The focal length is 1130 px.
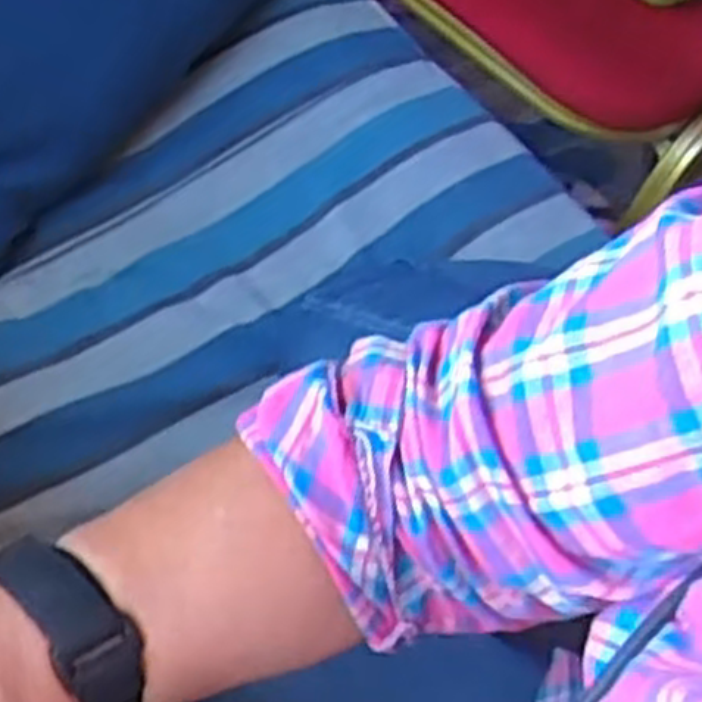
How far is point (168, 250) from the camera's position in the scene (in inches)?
35.63

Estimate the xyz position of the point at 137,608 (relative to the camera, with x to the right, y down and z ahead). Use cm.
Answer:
(-7.0, 8.4, 36.6)

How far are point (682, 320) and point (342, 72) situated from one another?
30.10 inches

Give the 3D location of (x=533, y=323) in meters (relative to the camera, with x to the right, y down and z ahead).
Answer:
(0.057, -0.009, 0.363)

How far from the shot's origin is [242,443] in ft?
1.322

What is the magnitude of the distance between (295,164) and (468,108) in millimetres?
181

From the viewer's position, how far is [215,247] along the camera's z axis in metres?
0.911

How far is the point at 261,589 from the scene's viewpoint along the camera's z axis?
0.380 meters

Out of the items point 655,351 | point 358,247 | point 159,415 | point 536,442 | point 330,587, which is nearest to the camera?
point 655,351

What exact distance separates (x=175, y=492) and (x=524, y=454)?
0.122 meters

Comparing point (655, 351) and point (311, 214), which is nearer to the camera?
point (655, 351)

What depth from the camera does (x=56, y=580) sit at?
1.197 ft

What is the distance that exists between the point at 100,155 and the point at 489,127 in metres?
0.347

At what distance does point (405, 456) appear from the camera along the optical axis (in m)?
0.383

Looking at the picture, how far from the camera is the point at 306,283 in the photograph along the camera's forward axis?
0.916 m

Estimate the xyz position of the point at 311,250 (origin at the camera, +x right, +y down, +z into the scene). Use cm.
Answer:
(-3.4, -8.3, 92.8)

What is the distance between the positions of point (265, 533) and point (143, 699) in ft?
0.221

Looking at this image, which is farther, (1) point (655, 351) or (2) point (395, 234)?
(2) point (395, 234)

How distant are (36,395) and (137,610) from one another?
1.519 ft

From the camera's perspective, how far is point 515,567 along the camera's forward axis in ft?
1.202

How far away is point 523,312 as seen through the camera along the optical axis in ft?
1.224

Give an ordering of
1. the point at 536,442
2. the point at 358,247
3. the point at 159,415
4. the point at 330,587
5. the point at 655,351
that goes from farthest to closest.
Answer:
1. the point at 358,247
2. the point at 159,415
3. the point at 330,587
4. the point at 536,442
5. the point at 655,351
